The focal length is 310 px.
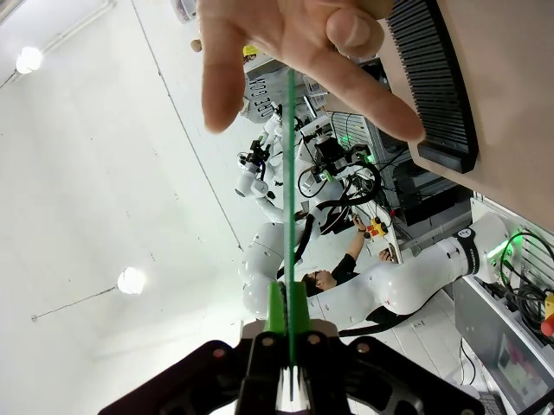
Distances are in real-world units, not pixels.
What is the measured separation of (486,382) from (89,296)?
6.45 metres

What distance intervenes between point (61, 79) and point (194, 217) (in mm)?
3578

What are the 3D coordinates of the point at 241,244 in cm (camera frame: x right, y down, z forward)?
(-69.1, 55.9, 578.7)

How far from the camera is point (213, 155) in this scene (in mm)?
5167

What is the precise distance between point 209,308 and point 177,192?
2068 mm

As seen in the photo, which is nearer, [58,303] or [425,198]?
[425,198]

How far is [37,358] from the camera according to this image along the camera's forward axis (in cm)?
346.3

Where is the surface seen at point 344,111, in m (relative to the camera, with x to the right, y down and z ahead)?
(0.441, -0.676, 1.955)

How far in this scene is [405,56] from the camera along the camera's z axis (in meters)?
0.56

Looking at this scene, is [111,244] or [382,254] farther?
[111,244]

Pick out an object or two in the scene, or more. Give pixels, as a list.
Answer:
- PCB (287, 208)

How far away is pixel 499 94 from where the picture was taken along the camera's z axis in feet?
1.20

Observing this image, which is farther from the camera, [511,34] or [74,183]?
[74,183]

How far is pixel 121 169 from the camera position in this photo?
4958 millimetres

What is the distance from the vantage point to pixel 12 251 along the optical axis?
153.11 inches

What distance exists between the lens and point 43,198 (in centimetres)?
475.2

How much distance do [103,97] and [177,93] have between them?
133.8 centimetres

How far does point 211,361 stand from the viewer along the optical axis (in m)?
0.10
